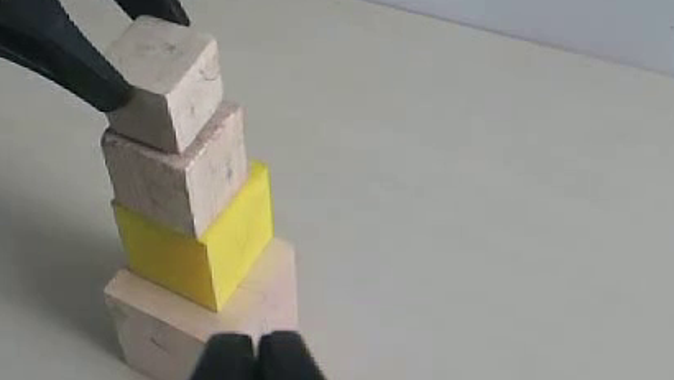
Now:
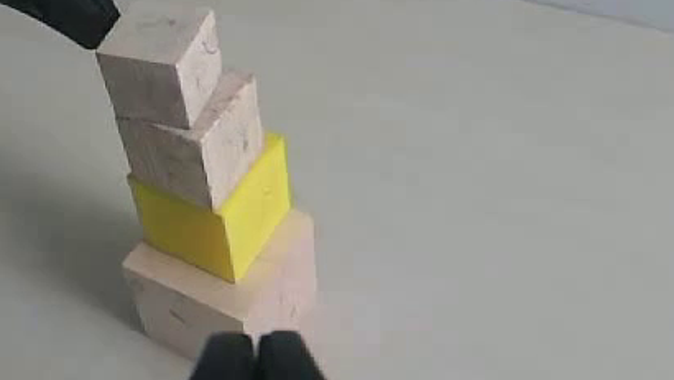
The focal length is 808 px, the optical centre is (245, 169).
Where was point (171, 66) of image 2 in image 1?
[161, 95]
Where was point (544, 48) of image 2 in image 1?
[525, 86]
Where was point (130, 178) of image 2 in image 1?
[114, 204]
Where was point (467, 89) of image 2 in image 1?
[449, 124]
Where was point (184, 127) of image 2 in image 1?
[173, 154]
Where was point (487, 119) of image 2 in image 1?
[468, 153]
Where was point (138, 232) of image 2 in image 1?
[121, 259]
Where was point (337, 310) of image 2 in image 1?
[318, 340]
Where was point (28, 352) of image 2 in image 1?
[7, 378]
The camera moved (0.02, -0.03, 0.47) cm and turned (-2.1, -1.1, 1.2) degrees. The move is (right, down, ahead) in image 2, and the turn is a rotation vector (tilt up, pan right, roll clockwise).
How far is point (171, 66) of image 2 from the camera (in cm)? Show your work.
In image 1: (161, 95)
Lens distortion: small
Corrected for the turn = (161, 95) rotated by (2.1, 1.1, -1.2) degrees = (175, 67)
Shift in x = 175 - 171 = 4 px, too small to triangulate
Estimated depth ≈ 33.4 cm
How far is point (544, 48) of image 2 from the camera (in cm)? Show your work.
In image 1: (525, 86)
Lens distortion: small
Corrected for the turn = (525, 86) rotated by (2.1, 1.1, -1.2) degrees = (542, 49)
Shift in x = 542 - 544 = -2 px, too small to triangulate
Estimated depth ≈ 66.1 cm
